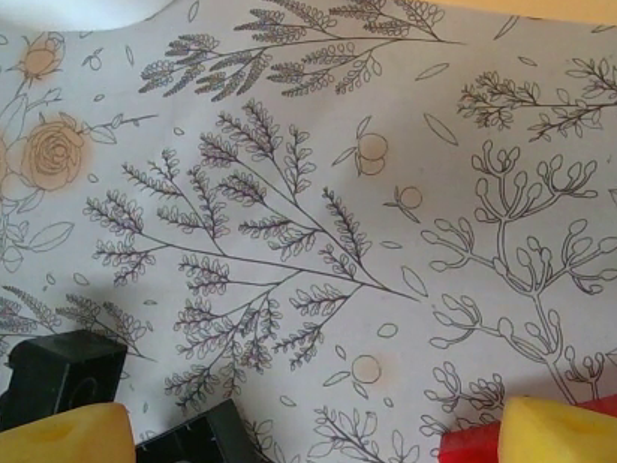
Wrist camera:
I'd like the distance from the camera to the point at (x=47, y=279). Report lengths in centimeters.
21.6 cm

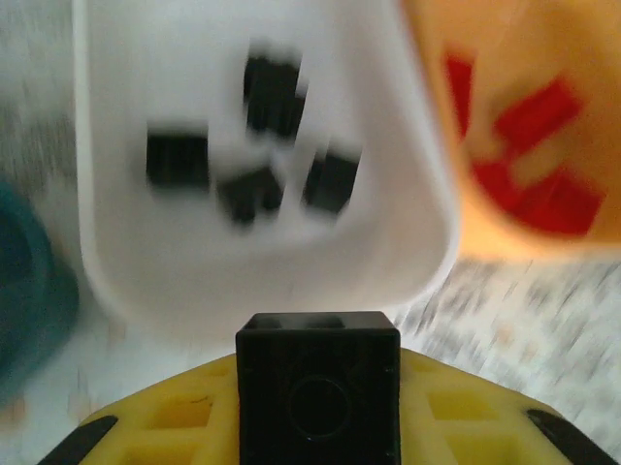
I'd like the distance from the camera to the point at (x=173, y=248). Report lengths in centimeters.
20.9 cm

